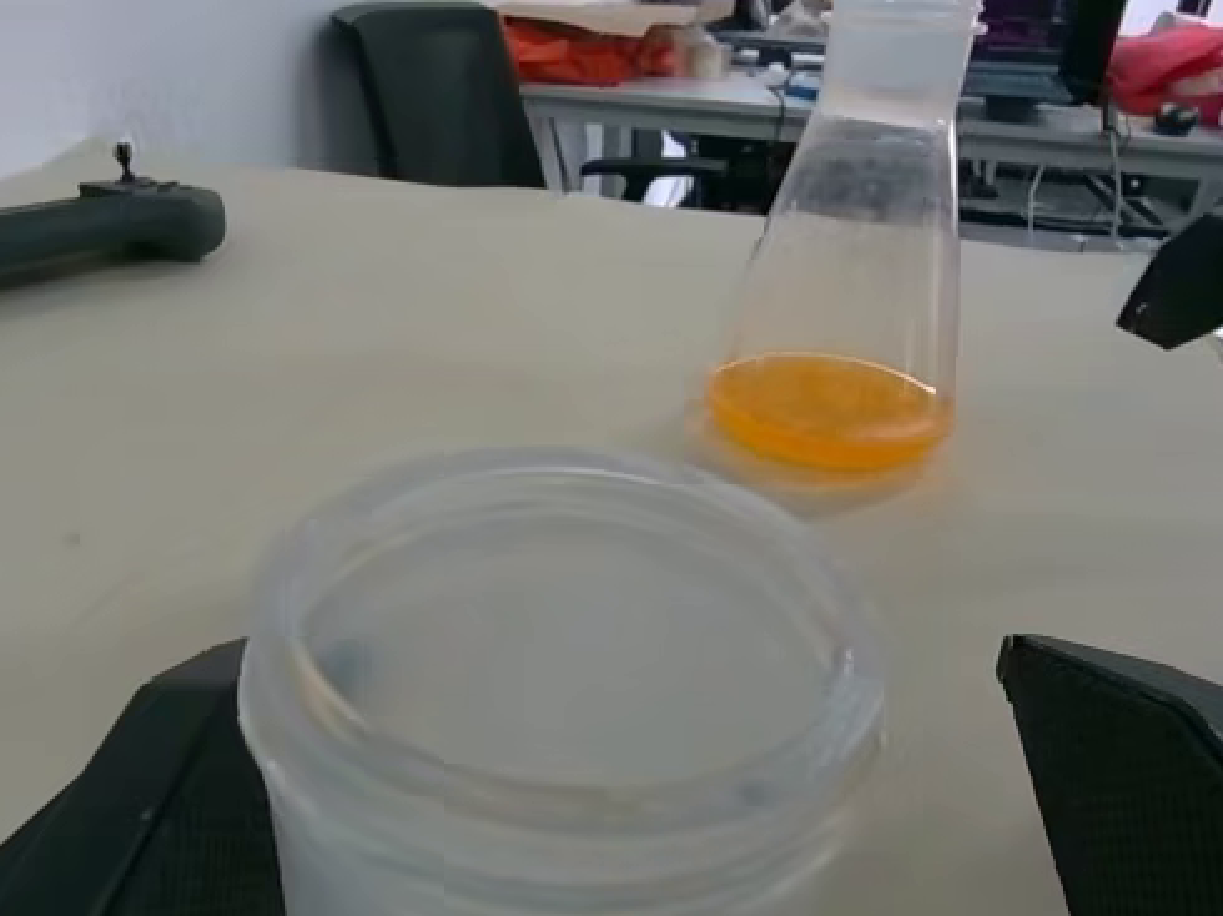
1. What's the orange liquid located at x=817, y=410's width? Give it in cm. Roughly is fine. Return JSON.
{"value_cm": 4}
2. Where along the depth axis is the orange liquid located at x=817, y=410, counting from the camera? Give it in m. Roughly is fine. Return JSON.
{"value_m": 0.37}
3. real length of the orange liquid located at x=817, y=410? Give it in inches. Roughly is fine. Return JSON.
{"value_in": 4}
